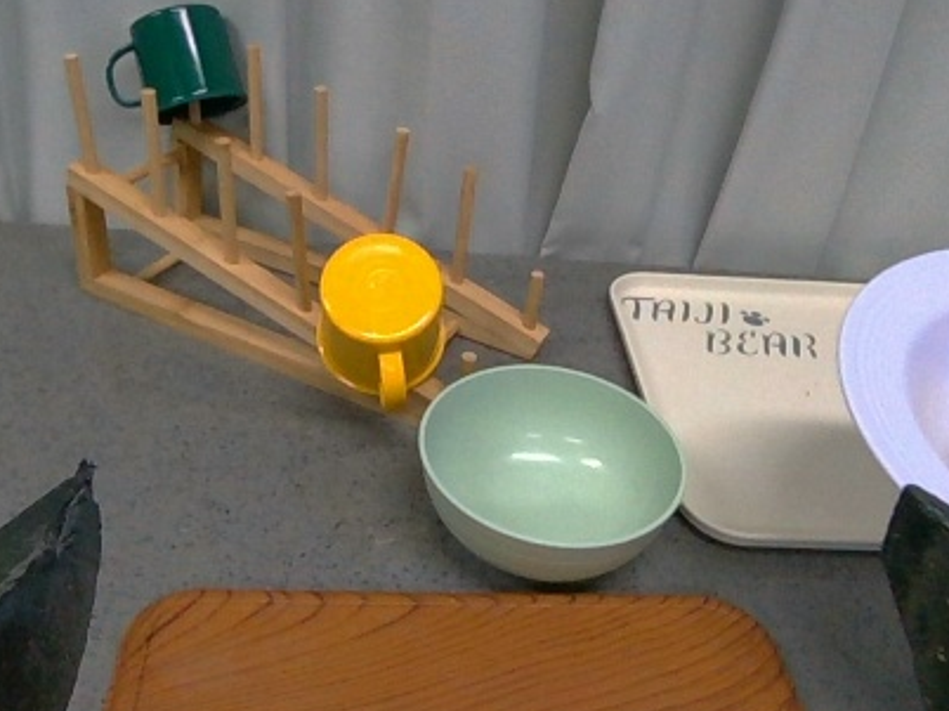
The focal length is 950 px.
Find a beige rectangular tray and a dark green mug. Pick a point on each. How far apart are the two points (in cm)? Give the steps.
Beige rectangular tray: at (754, 409), depth ≈ 61.7 cm
Dark green mug: at (190, 53), depth ≈ 65.8 cm
Gap in the image plane ≈ 45.2 cm
Depth gap = 65.8 - 61.7 = 4.1 cm
Straight-line distance = √(gap in the image plane² + depth gap²) = √(45.2² + 4.1²) = 45.4 cm
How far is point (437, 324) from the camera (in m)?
0.526
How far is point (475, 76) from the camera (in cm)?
68.0
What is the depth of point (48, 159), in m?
0.745
